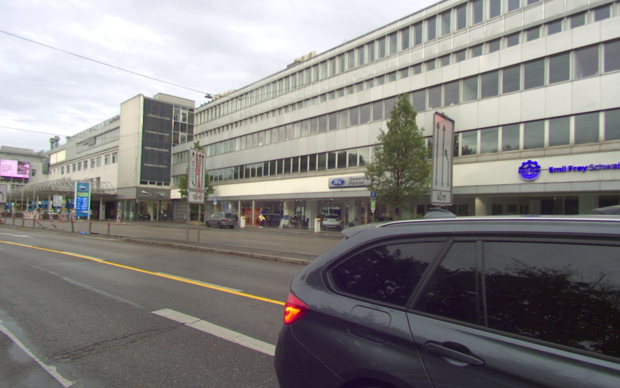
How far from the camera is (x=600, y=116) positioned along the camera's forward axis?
20853 millimetres

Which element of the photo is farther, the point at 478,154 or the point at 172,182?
the point at 172,182

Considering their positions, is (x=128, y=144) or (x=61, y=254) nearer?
(x=61, y=254)

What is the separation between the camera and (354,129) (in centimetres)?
3290

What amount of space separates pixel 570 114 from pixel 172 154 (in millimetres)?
53529

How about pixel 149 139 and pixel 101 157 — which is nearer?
pixel 149 139

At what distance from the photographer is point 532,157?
22.8m

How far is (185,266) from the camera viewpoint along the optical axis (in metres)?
9.66

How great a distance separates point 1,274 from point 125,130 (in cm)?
5878

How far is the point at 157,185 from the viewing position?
59.4 m

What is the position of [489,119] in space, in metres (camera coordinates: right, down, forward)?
(11.19, -4.51, 24.69)

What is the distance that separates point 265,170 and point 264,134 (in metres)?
8.15

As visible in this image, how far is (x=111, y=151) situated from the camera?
215 feet

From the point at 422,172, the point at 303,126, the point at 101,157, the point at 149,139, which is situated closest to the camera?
the point at 422,172

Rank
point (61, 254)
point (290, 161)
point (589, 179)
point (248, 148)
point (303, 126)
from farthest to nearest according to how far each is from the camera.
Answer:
point (248, 148) > point (290, 161) > point (303, 126) > point (589, 179) > point (61, 254)

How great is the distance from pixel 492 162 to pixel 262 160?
24425 millimetres

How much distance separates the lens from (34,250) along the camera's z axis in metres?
12.9

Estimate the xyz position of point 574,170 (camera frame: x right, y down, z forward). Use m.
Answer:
(14.12, -1.22, 21.30)

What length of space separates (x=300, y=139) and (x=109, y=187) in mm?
44558

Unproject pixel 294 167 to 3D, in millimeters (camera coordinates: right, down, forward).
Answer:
(-1763, -2932, 43508)

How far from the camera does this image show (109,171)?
6608 cm

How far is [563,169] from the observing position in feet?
71.0

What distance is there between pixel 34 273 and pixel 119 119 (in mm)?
64208
